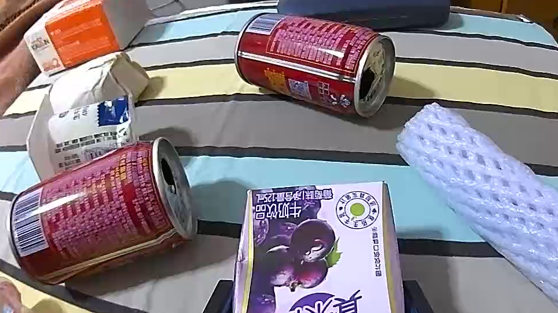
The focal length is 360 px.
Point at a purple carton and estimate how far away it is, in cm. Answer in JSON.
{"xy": [320, 312], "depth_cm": 9.6}
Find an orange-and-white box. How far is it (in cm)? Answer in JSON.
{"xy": [95, 23], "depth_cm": 27.4}
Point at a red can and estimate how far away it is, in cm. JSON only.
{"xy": [339, 67], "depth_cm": 16.7}
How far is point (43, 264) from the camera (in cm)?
12.2
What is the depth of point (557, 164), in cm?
16.4
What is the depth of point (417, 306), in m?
0.097
